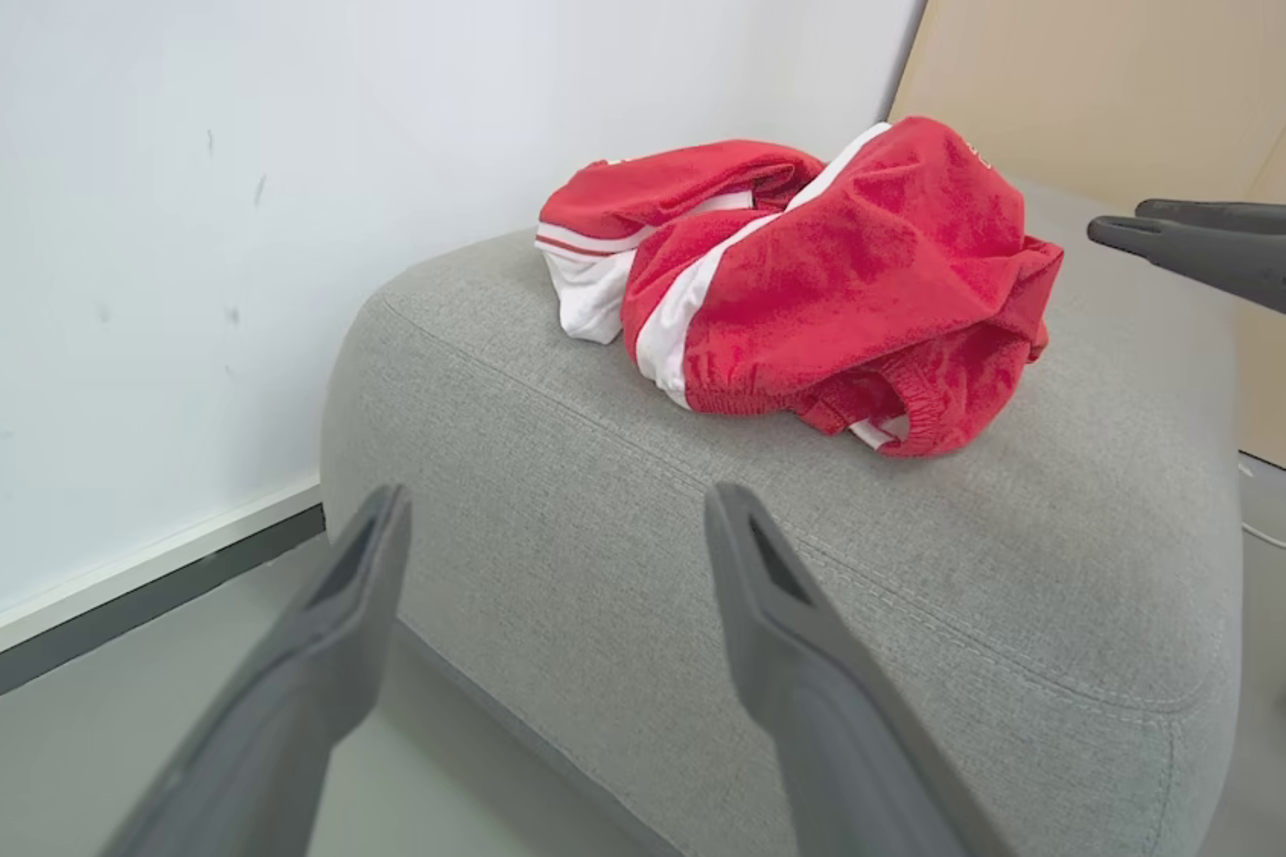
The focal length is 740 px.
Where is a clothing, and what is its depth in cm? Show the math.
Position in the image: (827, 293)
Opposite edges: (568, 332), (1058, 268)
Size in the image = √((1058 - 568)² + (332 - 268)²) = 494 px
Physical size ≈ 25.9 cm
Depth = focal length · physical size / size in the image = 740 · 25.9 / 494 = 38.8 cm
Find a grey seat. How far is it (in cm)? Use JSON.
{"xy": [1029, 559], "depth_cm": 33.3}
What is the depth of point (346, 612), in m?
0.088
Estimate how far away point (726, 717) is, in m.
0.371
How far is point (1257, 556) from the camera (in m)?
1.003
